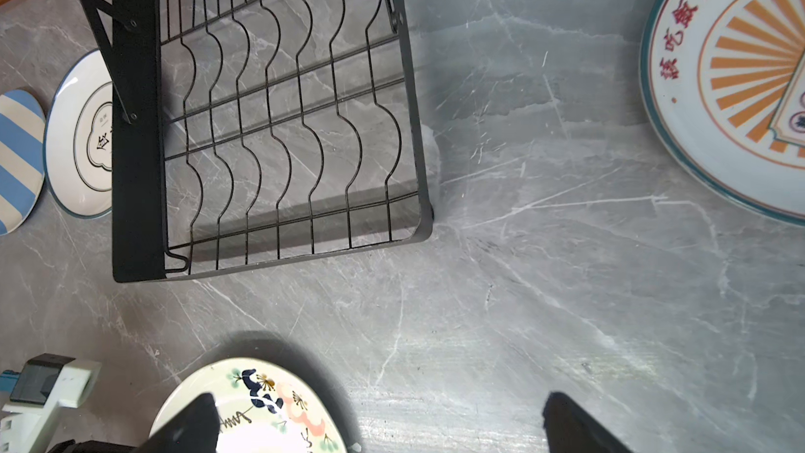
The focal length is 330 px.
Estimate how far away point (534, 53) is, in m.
0.266
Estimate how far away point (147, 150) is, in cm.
34.0
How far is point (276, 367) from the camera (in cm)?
30.9
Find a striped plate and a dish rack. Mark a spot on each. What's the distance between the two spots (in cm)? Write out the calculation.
Striped plate: pixel (5, 156), depth ≈ 50.1 cm
Dish rack: pixel (269, 152), depth ≈ 34.0 cm
Difference across the image ≈ 45.9 cm
Depth difference = 50.1 − 34.0 = 16.1 cm
Distance = √(difference across the image² + depth difference²) = √(45.9² + 16.1²) = 48.6 cm
